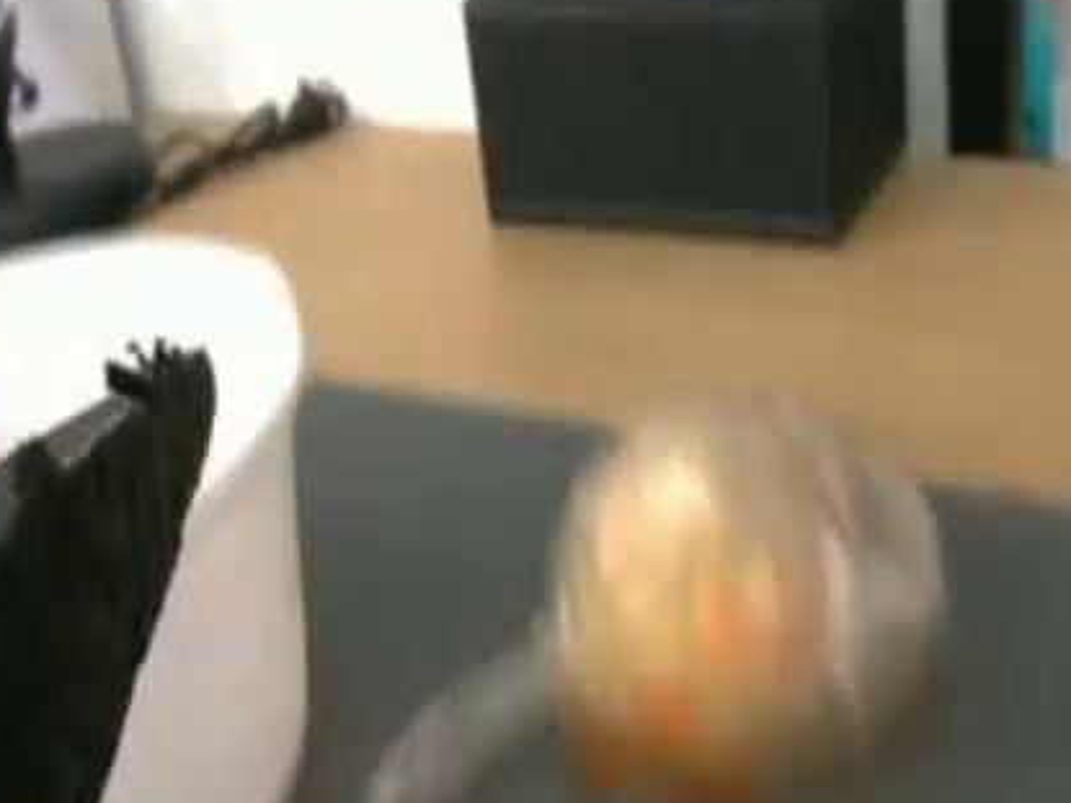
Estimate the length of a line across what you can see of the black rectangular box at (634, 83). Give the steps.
Physical span: about 22.5 cm
Opposite edges: (475, 87), (903, 78)
Span in pixels = sqrt((903 - 475)^2 + (87 - 78)^2) = 428 px
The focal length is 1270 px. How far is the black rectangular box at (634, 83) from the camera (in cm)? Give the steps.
Distance = focal length * physical span / span in pixels = 1270 * 22.5 / 428 = 66.8 cm
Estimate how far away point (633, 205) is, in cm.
65.4
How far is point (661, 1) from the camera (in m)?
0.611
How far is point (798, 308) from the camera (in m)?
0.569
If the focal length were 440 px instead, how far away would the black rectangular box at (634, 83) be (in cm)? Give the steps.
Distance = focal length * physical span / span in pixels = 440 * 22.5 / 428 = 23.1 cm
